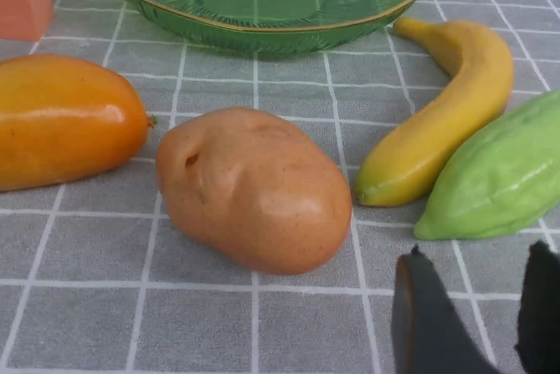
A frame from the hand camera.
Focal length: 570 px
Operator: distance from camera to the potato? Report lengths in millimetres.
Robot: 219
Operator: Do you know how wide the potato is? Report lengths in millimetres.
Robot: 89
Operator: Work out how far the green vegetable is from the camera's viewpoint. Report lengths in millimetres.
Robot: 259
